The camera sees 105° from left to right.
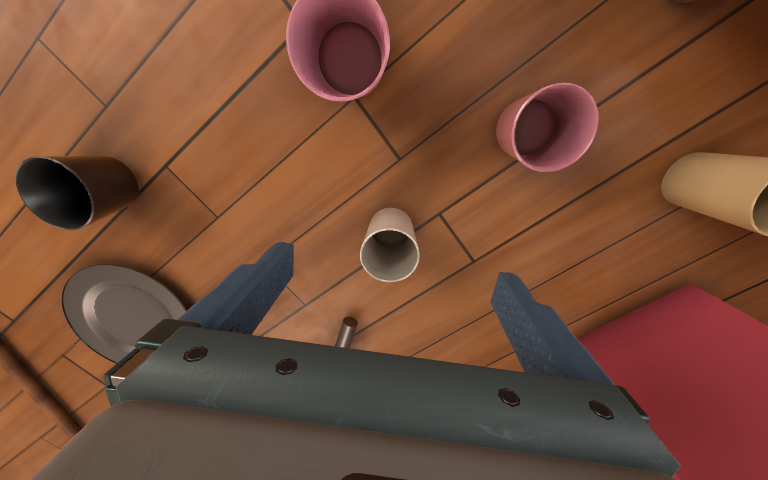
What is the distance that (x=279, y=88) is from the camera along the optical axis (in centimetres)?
23.3

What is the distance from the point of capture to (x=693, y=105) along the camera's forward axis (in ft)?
0.744

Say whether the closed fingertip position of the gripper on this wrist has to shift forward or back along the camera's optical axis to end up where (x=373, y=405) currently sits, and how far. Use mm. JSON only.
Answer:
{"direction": "back", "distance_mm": 103}

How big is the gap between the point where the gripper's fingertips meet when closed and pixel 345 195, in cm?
12.3

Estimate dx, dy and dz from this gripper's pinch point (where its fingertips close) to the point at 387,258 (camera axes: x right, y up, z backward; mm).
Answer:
(-2, 2, -96)

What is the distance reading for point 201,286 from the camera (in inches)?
12.03

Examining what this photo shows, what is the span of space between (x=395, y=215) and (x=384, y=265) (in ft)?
0.140

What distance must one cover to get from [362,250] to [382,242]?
0.204ft

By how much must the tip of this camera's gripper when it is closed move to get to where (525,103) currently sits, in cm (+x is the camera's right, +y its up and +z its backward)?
(8.3, 10.4, -2.3)

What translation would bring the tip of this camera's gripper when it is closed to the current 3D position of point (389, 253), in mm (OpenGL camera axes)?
(-1, 6, -105)

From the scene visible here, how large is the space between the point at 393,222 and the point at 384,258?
0.045m

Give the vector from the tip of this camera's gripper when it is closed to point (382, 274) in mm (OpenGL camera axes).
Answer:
(-7, -9, -70)

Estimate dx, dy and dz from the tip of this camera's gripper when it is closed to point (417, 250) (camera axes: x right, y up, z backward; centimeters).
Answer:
(1.9, 1.1, -5.3)

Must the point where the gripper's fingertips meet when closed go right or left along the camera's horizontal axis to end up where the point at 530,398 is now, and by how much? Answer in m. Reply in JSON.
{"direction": "right", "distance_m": 0.028}

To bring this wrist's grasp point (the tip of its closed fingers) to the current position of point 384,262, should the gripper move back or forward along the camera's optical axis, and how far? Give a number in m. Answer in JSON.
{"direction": "forward", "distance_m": 0.089}

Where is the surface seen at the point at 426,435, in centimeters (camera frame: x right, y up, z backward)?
(0.8, -3.8, -5.7)

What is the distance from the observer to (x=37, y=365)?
357 mm

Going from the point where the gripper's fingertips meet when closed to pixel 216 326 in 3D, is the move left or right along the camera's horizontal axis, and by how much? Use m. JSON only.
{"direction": "left", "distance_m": 0.059}

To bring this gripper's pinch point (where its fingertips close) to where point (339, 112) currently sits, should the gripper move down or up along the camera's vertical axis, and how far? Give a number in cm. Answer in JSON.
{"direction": "up", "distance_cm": 12.1}

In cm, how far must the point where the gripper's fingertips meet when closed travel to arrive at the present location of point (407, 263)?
7.7
